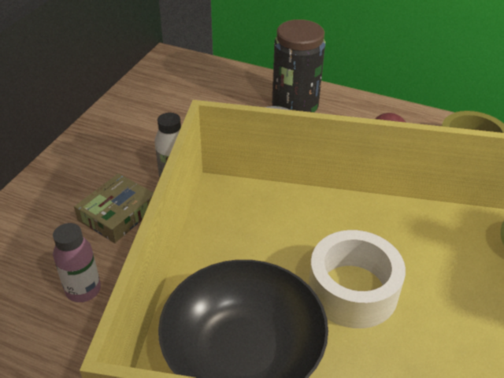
point-to-point distance the jar at (298, 65)–the box at (114, 207) - 34.1 centimetres
the jar at (298, 65) z distance from camera - 89.6 centimetres
range point (202, 161) to the bowl at (243, 323) - 26.5 centimetres
point (182, 137) / point (164, 119) distance - 6.1 centimetres
closer to viewer the box at (114, 207) vs the bowl at (243, 323) - the bowl
farther object (point (164, 119) | point (285, 372)) - point (164, 119)
